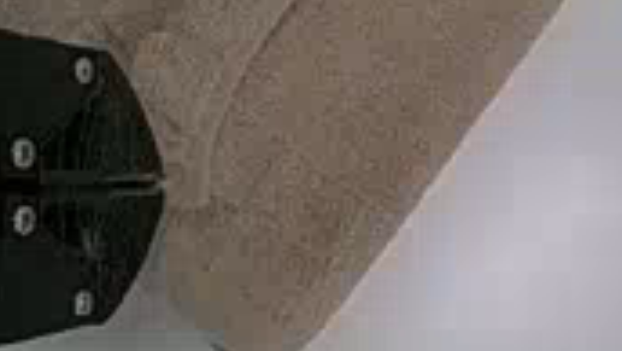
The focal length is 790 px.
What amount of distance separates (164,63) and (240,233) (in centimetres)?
6.3

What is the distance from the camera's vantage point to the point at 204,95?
27.4 cm

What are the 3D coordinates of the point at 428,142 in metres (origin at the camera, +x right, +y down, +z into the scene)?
(0.049, -0.013, 0.321)

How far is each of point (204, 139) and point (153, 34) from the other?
3.9 centimetres

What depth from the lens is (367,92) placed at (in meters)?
0.310

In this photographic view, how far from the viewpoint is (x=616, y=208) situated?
0.393m

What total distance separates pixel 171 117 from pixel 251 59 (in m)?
0.039

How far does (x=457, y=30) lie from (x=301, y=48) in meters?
0.076

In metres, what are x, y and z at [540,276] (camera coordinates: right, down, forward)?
(0.109, 0.048, 0.360)

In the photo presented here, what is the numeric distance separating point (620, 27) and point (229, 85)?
0.237 meters

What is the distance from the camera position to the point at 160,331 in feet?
0.866

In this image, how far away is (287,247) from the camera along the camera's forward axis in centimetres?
28.8

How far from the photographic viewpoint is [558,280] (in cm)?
36.7

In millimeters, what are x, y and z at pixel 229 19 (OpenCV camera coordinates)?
(-27, -54, 282)

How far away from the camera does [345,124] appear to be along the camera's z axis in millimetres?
304

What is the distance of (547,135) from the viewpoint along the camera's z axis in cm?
37.0

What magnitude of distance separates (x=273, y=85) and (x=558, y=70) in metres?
0.162

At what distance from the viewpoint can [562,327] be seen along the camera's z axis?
1.198 ft
